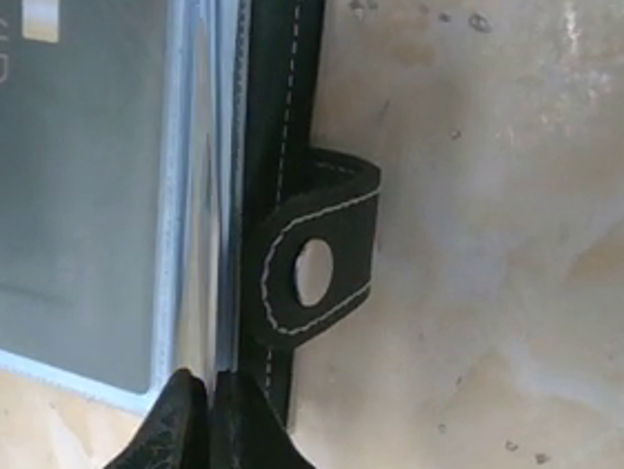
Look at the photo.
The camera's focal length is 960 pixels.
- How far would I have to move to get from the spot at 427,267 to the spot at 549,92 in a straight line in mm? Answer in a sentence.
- The spot at 427,267 and the spot at 549,92 sit about 37 mm from each other.
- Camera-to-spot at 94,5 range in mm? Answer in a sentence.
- In camera coordinates, the spot at 94,5 has a depth of 171 mm.
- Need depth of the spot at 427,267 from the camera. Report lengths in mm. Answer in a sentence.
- The picture puts the spot at 427,267 at a depth of 172 mm.
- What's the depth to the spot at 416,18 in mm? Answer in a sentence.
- In this image, the depth of the spot at 416,18 is roughly 162 mm.
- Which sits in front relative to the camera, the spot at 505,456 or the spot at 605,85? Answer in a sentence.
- Looking at the spot at 505,456 and the spot at 605,85, what sits nearer the lens is the spot at 605,85.
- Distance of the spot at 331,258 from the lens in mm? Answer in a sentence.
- Seen from the camera, the spot at 331,258 lies at a depth of 157 mm.
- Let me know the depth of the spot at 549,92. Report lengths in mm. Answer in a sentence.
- The camera is separated from the spot at 549,92 by 155 mm.
